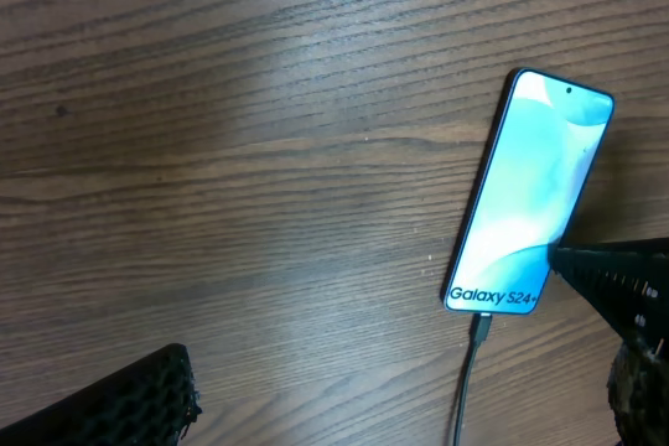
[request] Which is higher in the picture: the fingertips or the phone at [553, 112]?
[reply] In the picture, the phone at [553, 112] appears higher than the fingertips.
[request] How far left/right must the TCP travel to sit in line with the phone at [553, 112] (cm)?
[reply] I need to move sideways to line up with the phone at [553, 112], and the move is 9.7 centimeters to the right.
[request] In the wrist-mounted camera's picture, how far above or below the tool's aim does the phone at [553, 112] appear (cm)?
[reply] In the tool frame, the up-or-down offset from the tool line to the phone at [553, 112] is 2.7 centimeters up.
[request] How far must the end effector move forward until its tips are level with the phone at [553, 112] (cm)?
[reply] The forward distance from the fingertips along the gripper's axis to the phone at [553, 112] is 17.2 centimeters.
